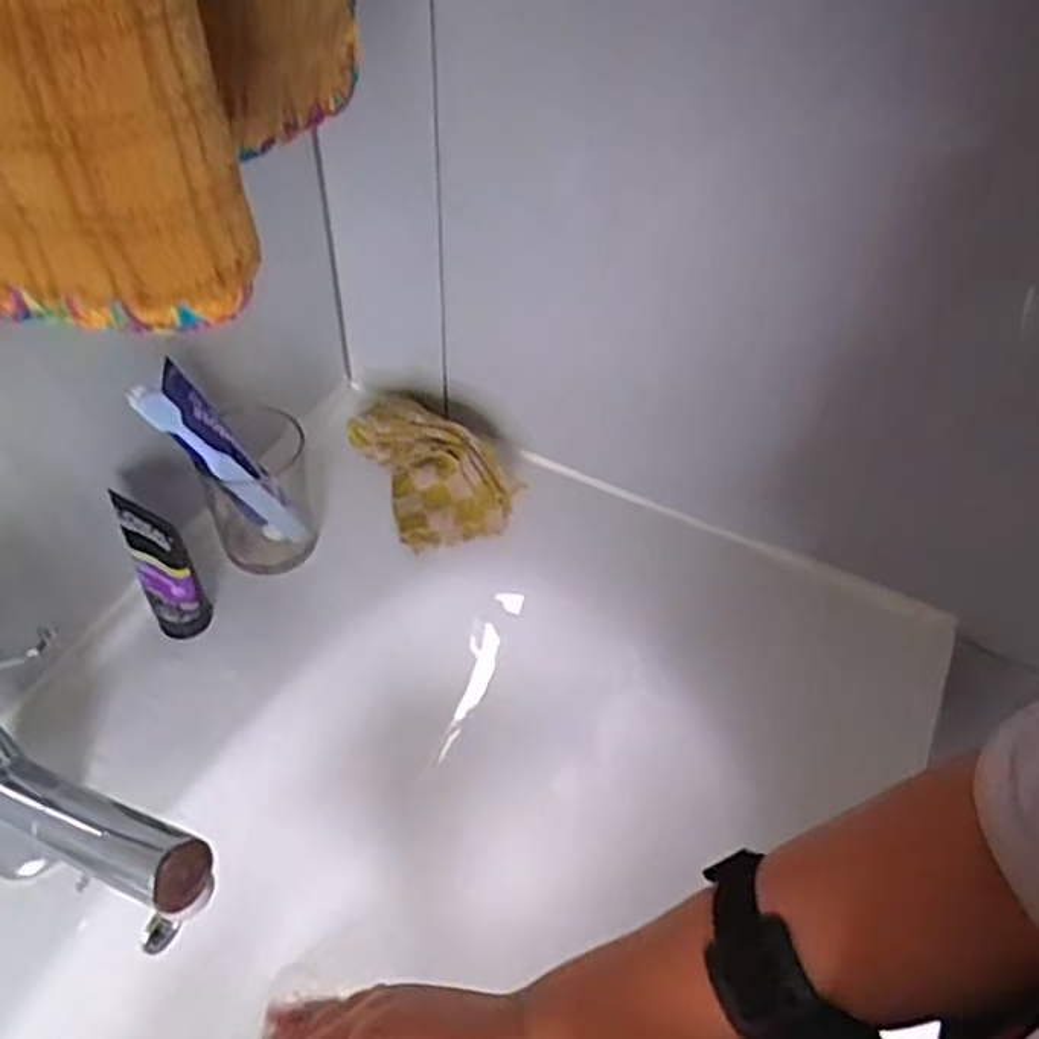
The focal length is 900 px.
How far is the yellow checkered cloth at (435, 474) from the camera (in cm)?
65.9
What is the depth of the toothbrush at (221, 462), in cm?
55.4
